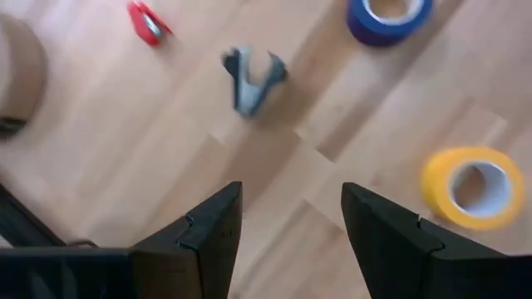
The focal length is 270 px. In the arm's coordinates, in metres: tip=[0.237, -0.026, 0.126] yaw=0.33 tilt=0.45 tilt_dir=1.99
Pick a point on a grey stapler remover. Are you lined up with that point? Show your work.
Grey stapler remover: pixel (248, 95)
Spot straight below the gripper: (286, 187)
Offset right in the image ≈ -0.032 m
Offset up in the image ≈ 0.076 m
Image right, in the arm's axes = (cos(yaw), sin(yaw)) = (cos(0.33), sin(0.33)) = (0.946, 0.324)
Image up, in the arm's axes = (-sin(yaw), cos(yaw)) = (-0.324, 0.946)
Move = offset right × image right + offset up × image up = -0.032 × (0.946, 0.324) + 0.076 × (-0.324, 0.946) = (-0.055, 0.062) m
New position = tip + move = (0.237, -0.026) + (-0.055, 0.062) = (0.182, 0.036) m
Length of the move = √((-0.055)² + 0.062²) = 0.083 m
Lined up (within 0.02 m)? 0.083 ≥ 0.02, so no
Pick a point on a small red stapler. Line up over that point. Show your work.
Small red stapler: pixel (147, 20)
Spot straight below the gripper: (286, 187)
Offset right in the image ≈ -0.124 m
Offset up in the image ≈ 0.149 m
Image right, in the arm's axes = (cos(yaw), sin(yaw)) = (cos(0.33), sin(0.33)) = (0.946, 0.324)
Image up, in the arm's axes = (-sin(yaw), cos(yaw)) = (-0.324, 0.946)
Move = offset right × image right + offset up × image up = -0.124 × (0.946, 0.324) + 0.149 × (-0.324, 0.946) = (-0.166, 0.101) m
New position = tip + move = (0.237, -0.026) + (-0.166, 0.101) = (0.071, 0.075) m
Length of the move = √((-0.166)² + 0.101²) = 0.194 m
Lined up before moving (within 0.02 m)? 0.194 ≥ 0.02, so no
